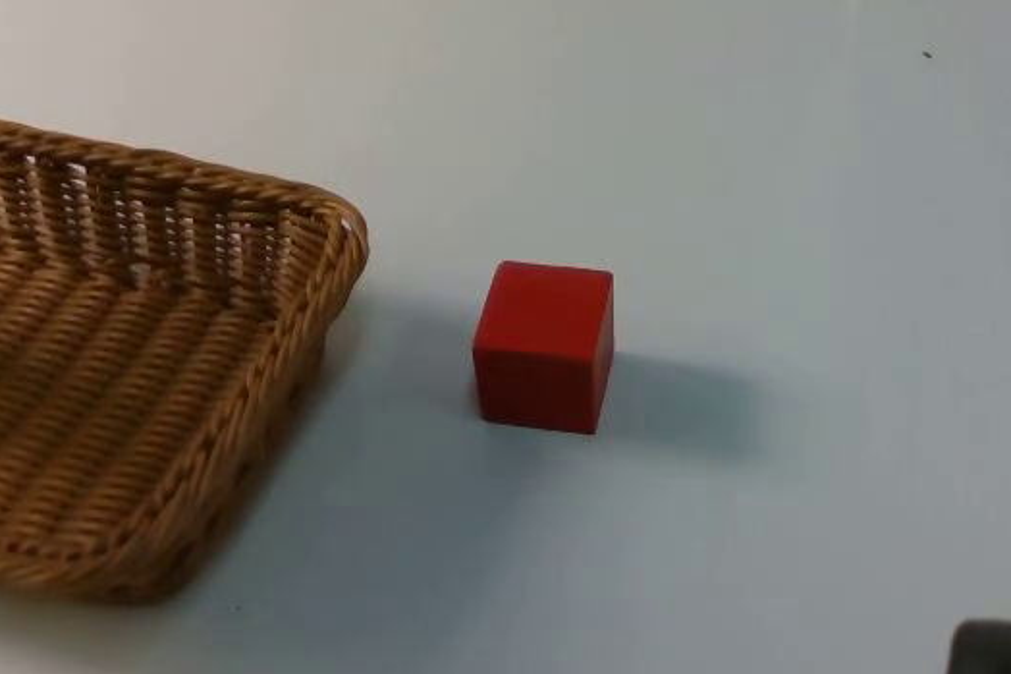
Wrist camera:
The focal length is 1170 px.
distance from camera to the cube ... 46 centimetres
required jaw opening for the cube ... 6 centimetres
